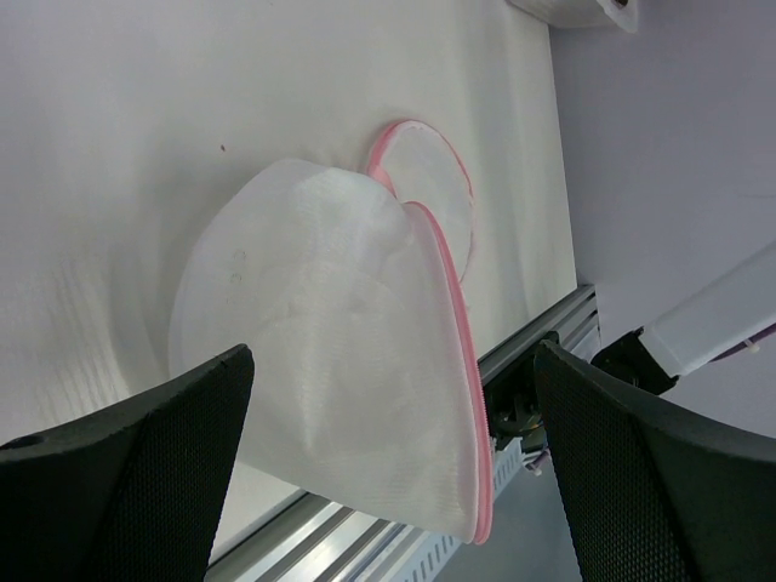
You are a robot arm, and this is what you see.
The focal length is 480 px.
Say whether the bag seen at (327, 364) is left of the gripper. Yes
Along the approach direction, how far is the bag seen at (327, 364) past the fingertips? Approximately 0.9 inches
